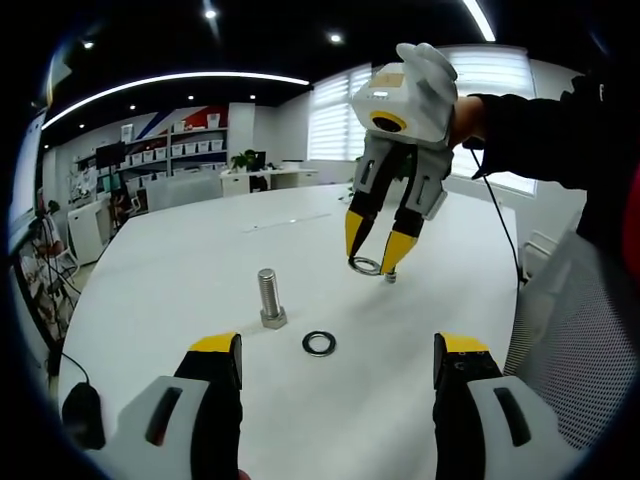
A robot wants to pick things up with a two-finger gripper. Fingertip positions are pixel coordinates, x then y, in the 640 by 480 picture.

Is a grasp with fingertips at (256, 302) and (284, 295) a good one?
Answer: Yes

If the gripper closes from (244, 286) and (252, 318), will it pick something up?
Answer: No

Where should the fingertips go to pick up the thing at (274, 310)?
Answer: [[254, 297], [285, 294]]

